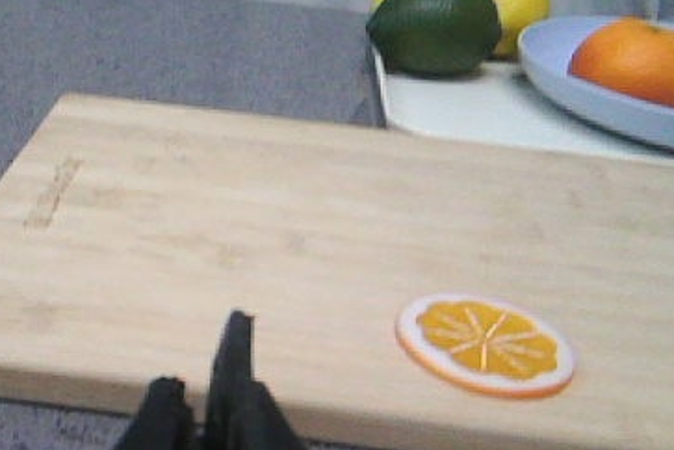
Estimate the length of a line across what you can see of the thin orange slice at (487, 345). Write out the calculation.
Actual size ≈ 5.8 cm
Endpoints: (397, 320), (572, 370)
Size in the image = √((572 − 397)² + (370 − 320)²) = 182 px
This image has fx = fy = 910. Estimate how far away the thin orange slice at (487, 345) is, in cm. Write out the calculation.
Depth = focal length × actual size / size in the image = 910 × 5.8 / 182 = 29.0 cm
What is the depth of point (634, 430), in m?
0.281
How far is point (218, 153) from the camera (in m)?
0.436
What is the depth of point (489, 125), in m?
0.545
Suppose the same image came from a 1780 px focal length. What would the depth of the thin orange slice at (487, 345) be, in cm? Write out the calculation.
Depth = focal length × actual size / size in the image = 1780 × 5.8 / 182 = 56.7 cm
